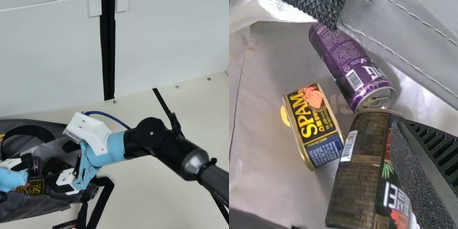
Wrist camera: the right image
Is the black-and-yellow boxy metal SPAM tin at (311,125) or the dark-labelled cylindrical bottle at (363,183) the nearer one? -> The dark-labelled cylindrical bottle
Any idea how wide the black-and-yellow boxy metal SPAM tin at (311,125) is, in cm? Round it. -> 5 cm
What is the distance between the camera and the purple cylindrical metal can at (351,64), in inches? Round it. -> 12 in
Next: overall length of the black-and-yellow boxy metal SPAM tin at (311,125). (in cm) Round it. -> 10 cm
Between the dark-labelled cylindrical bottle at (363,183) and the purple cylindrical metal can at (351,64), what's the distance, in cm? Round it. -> 14 cm
